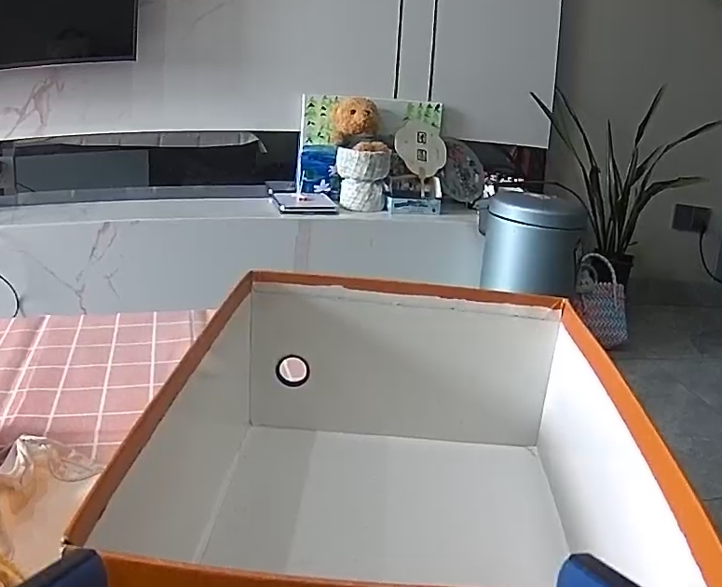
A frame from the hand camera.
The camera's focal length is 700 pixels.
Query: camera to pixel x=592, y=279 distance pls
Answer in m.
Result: It's 1.868 m away.
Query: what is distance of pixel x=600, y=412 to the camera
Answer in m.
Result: Approximately 0.363 m.
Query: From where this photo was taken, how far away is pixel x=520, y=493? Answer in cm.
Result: Depth: 43.7 cm.
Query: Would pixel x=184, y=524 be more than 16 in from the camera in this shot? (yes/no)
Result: No
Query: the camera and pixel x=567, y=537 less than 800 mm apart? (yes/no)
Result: Yes
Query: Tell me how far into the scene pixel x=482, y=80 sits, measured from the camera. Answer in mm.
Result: Somewhere near 1936 mm.
